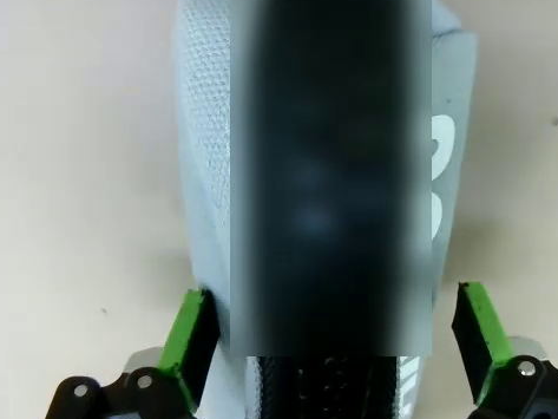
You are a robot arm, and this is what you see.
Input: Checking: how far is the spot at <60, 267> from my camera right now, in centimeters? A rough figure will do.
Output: 17cm.
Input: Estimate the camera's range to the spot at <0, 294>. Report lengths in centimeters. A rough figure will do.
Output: 18cm.
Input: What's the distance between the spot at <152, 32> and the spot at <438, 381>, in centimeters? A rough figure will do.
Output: 19cm.
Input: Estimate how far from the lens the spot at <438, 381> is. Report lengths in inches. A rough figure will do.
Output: 7in.
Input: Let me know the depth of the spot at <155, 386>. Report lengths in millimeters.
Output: 102mm.
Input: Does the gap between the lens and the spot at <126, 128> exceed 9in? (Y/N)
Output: N.
